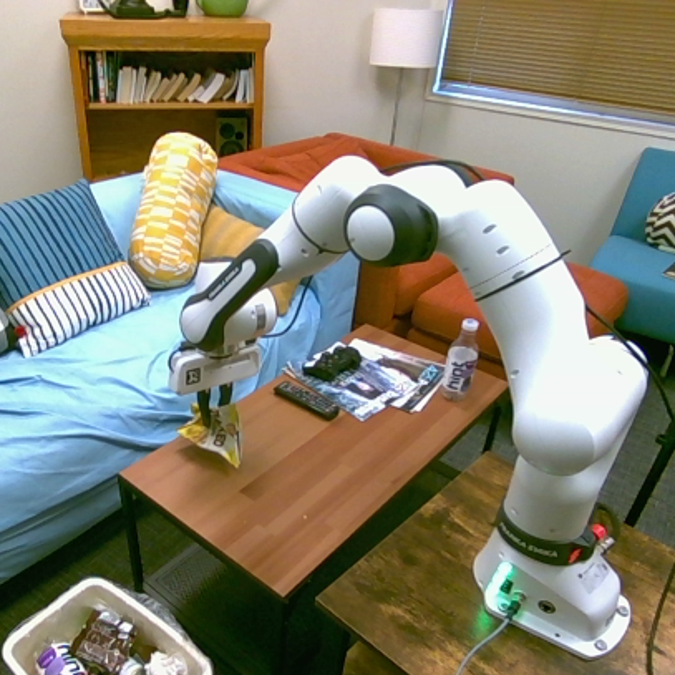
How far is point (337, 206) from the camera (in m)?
0.905
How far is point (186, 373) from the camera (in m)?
1.248
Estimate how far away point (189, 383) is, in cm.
126.2
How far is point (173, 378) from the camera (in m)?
1.250
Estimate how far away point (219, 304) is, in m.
1.058
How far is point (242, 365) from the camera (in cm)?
132.4
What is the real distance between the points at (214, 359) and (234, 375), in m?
0.074
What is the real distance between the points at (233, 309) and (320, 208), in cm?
21.7
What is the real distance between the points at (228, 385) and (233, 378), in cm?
1.9
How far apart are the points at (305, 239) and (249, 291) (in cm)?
11.9
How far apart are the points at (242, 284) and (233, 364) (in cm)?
31.1
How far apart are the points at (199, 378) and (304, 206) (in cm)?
43.9
